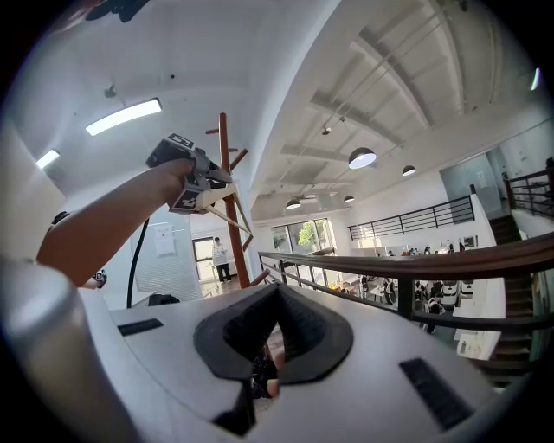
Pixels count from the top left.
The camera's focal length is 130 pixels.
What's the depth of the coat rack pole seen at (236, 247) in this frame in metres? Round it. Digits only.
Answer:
0.4
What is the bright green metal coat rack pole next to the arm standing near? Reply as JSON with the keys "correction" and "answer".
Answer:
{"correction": "The coat rack pole is reddish-brown and looks wooden, not bright green metal.", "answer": "It stands near a railing."}
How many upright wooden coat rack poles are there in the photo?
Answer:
Just one
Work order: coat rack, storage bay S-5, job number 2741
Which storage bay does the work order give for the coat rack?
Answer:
S-5
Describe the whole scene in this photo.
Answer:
A wide fisheye view shows a bright, white-walled building with a high ceiling, hanging dome lamps and a railing overlooking a lower floor. On the left, an arm reaches up beside a wooden coat rack, with a grey and black device at the hand. A person stands in the background near a doorway, and a dark gripper part is at the bottom of the view.
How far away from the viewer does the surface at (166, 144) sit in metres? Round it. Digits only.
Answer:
0.2
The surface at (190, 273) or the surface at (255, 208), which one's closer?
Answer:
surface at (190, 273)
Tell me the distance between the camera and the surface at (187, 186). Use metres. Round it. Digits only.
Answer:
0.2
